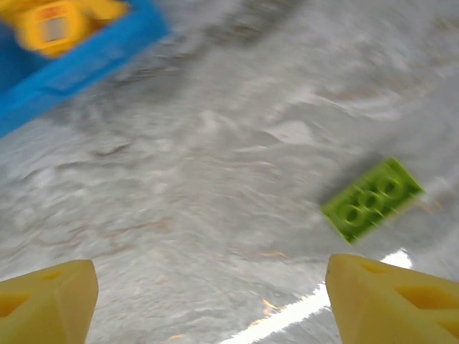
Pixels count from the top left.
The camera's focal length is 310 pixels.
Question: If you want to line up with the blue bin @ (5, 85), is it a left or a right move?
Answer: Left

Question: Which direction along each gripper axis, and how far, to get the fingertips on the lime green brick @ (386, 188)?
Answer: 12.6 centimeters right, 4.2 centimeters down, 11.6 centimeters forward

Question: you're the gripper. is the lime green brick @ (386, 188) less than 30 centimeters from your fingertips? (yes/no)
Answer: Yes

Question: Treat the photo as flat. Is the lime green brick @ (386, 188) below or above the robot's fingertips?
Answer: Above

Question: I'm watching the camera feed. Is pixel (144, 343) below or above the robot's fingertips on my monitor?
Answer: Below

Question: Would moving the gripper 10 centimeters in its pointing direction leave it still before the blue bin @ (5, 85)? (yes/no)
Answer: Yes

